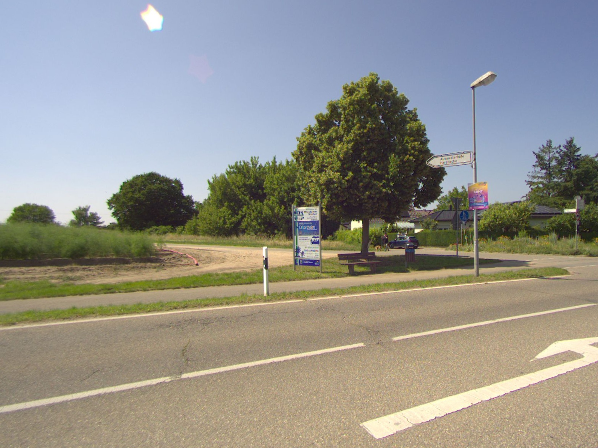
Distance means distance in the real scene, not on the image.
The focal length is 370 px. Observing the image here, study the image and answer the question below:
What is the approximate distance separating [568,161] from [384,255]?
70.0m

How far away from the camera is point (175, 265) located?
17.6 m

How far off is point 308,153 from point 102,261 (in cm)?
1122

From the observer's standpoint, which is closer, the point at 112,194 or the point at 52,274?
the point at 52,274

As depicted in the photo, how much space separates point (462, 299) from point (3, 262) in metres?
17.7

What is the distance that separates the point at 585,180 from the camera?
222 feet

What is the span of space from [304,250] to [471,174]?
7056 mm

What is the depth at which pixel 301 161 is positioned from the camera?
2119 cm

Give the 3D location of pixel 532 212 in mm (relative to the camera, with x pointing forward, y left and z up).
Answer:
(46452, -29953, 1382)

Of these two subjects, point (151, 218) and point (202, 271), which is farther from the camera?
point (151, 218)

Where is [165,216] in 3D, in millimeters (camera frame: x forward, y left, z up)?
(75352, 26725, 1412)

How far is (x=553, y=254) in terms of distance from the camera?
21078 millimetres

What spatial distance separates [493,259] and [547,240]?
39.1 feet

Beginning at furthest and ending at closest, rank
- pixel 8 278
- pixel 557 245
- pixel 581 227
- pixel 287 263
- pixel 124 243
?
pixel 581 227 > pixel 557 245 > pixel 124 243 > pixel 287 263 > pixel 8 278

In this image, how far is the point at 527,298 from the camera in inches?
306

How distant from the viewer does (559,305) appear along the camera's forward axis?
7.00 metres

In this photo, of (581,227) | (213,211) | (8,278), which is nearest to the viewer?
(8,278)

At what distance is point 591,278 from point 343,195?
10254 millimetres

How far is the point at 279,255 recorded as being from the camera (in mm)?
21279

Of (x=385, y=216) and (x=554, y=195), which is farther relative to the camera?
(x=554, y=195)

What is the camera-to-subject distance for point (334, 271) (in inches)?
577

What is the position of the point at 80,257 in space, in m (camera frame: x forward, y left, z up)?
(17.23, 9.89, -1.48)

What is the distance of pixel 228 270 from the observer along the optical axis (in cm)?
1440
